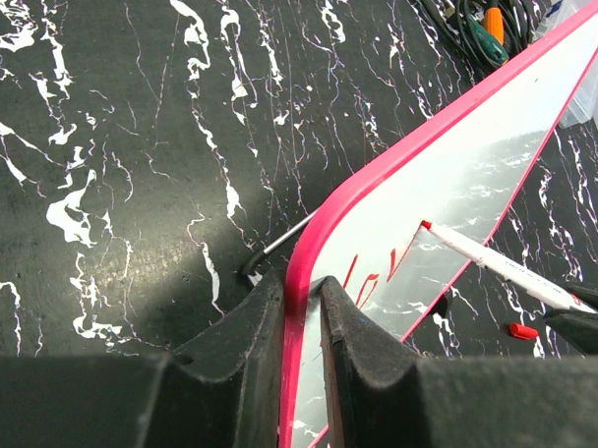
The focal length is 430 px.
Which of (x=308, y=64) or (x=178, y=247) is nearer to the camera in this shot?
(x=178, y=247)

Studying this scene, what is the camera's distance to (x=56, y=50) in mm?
327

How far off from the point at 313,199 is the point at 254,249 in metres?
0.08

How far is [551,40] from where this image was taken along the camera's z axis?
20.9cm

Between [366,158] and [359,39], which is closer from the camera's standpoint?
[366,158]

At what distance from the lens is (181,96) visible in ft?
1.21

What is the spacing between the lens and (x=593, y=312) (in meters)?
0.19

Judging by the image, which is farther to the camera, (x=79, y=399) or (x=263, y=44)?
(x=263, y=44)

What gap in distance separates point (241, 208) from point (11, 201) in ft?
0.55

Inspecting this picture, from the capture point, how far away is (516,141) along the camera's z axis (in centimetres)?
27.1

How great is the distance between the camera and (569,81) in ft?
0.97

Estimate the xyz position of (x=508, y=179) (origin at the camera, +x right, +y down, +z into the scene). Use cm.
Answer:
(16.3, -3.5, 32.6)

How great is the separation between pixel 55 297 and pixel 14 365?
29.6 centimetres

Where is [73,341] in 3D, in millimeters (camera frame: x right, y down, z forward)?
(-153, 80, 288)

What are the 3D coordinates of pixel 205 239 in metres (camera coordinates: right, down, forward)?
(-0.076, 0.012, 0.349)

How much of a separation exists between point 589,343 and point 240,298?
0.799 ft

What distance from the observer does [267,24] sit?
1.420ft

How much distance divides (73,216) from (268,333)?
0.27 meters

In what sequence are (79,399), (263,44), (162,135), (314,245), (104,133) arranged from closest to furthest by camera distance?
(79,399), (314,245), (104,133), (162,135), (263,44)

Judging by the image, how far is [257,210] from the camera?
1.242 ft

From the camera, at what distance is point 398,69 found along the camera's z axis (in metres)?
0.52

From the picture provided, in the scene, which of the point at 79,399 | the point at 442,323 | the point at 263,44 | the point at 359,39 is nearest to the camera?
the point at 79,399

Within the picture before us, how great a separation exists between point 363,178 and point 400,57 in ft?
1.48
